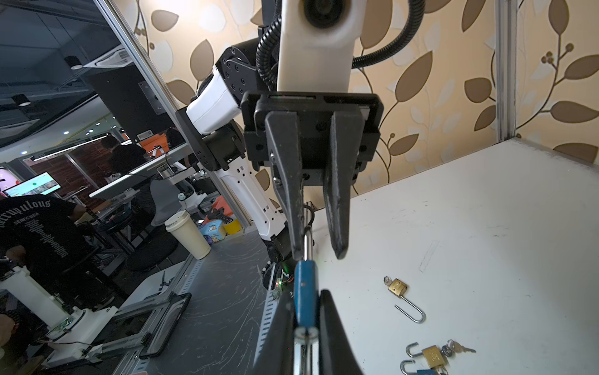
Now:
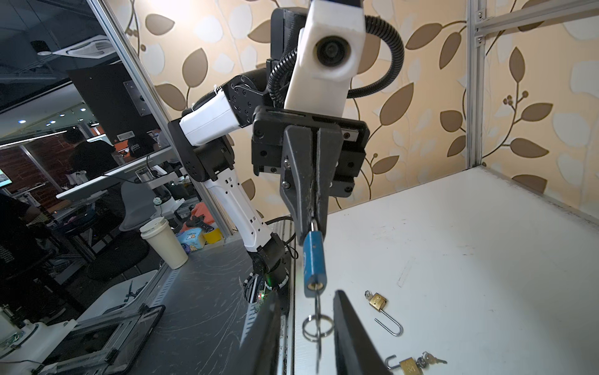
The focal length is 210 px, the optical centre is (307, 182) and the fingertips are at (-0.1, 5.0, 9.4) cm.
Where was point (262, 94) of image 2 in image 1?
[255, 70]
